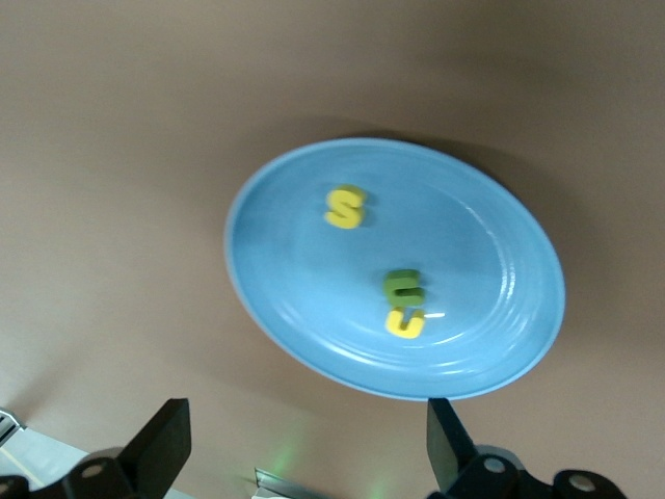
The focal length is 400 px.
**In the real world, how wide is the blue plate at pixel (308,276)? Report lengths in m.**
Roughly 0.189 metres.

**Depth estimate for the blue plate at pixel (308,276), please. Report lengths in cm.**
Roughly 27.0 centimetres.

